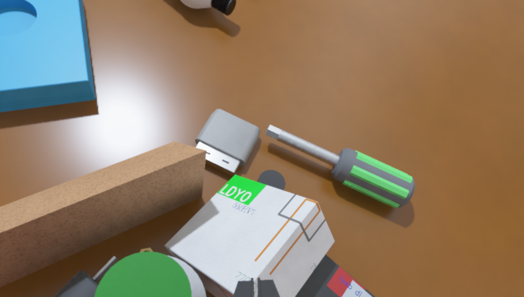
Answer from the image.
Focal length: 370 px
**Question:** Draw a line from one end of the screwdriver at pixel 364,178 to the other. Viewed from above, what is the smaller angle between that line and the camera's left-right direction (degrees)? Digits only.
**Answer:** 23

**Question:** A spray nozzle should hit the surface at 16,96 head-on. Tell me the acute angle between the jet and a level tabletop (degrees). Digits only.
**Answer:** 0

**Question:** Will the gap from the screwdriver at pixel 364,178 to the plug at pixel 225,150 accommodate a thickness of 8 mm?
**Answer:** no

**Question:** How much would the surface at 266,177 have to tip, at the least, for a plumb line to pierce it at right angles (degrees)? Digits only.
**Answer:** 0

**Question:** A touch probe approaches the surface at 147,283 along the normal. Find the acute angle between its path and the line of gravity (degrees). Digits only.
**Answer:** 0

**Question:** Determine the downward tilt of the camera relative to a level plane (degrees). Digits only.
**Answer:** 60

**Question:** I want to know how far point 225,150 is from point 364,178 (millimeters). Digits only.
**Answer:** 103

